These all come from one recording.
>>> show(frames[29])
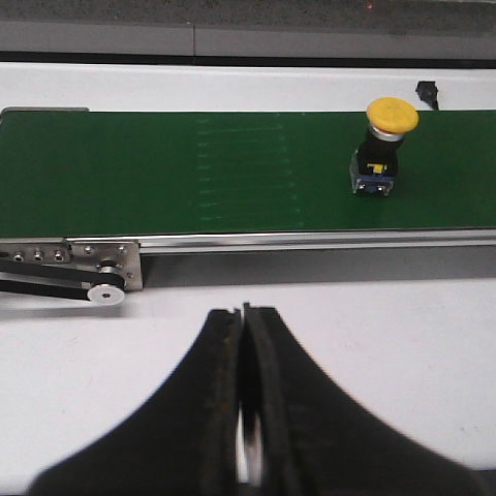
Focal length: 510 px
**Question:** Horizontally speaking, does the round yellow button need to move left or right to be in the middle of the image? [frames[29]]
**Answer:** left

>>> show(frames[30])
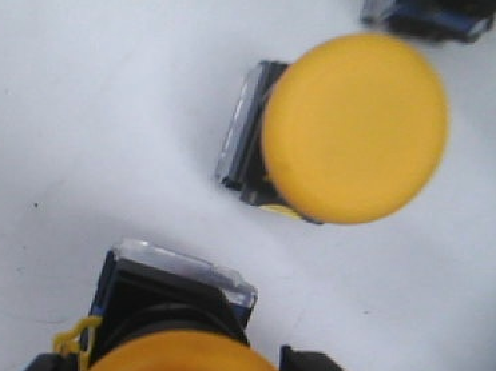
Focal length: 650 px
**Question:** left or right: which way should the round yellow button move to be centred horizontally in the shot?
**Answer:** left

